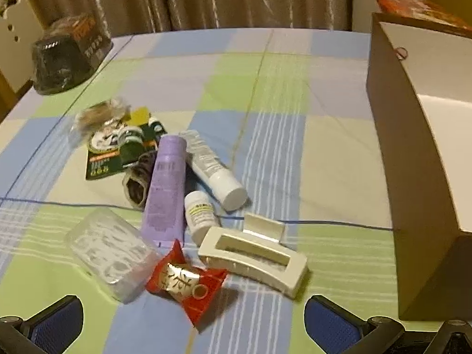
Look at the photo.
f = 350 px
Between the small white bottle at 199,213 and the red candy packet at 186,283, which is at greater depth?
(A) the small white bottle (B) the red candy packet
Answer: A
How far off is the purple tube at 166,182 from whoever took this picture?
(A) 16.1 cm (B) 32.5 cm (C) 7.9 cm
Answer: B
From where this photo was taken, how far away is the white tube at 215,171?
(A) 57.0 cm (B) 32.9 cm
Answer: B
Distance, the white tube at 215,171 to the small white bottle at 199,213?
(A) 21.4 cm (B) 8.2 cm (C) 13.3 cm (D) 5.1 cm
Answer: D
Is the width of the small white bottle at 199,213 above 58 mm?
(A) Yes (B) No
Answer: B
